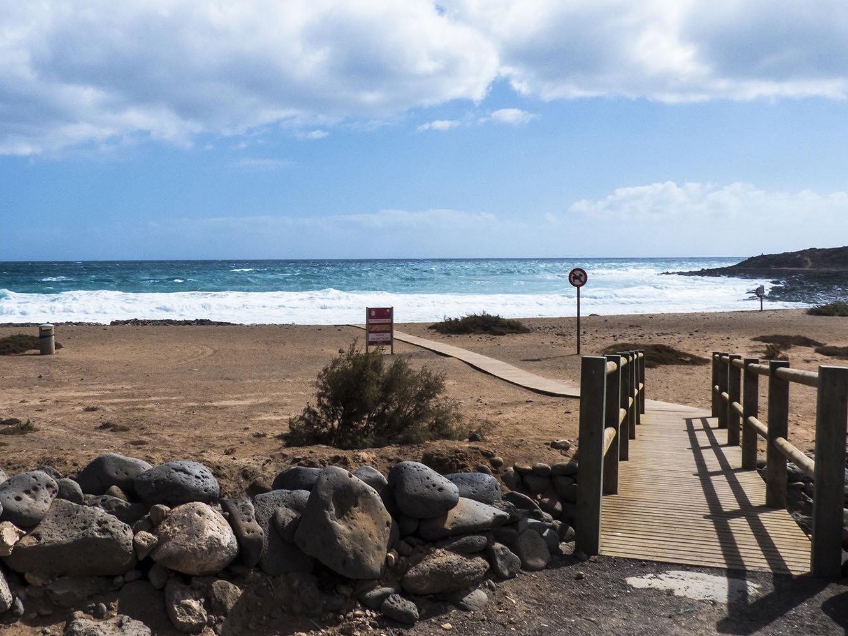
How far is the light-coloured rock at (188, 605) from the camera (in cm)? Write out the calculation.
Endpoints: (175, 578), (188, 633)
Real size ~ 30.8 cm
Apparent size = sqrt((188 - 175)**2 + (633 - 578)**2) = 57 px
Focal length ~ 730 px
Depth = focal length * real size / apparent size = 730 * 30.8 / 57 = 394.5 cm
